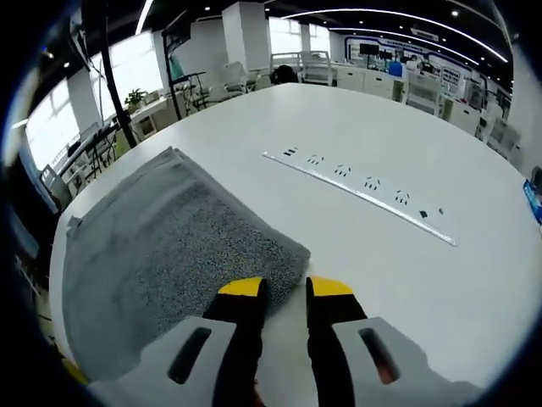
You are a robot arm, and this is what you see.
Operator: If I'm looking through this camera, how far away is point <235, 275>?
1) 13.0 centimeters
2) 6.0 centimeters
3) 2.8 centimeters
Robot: 1
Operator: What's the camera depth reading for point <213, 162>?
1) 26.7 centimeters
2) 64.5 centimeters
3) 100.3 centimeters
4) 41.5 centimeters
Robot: 1
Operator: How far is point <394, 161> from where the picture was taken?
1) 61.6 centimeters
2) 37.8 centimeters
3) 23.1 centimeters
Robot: 3
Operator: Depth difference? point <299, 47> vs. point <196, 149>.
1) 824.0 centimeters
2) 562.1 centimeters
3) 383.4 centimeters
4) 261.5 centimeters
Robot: 3
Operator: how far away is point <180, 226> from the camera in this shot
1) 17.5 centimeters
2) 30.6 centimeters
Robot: 1
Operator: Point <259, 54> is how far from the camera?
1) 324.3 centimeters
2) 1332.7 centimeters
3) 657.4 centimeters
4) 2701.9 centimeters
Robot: 1
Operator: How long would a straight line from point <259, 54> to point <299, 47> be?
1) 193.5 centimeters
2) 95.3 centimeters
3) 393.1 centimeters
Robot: 1
